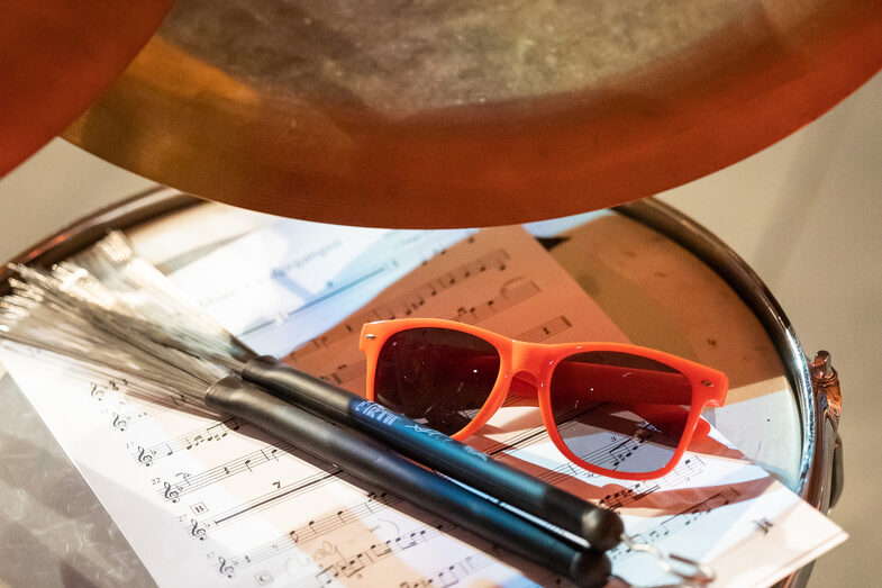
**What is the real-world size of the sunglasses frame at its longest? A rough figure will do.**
Around 6 inches.

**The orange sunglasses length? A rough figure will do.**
Around 6 inches.

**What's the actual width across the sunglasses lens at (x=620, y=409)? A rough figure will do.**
Around 2 inches.

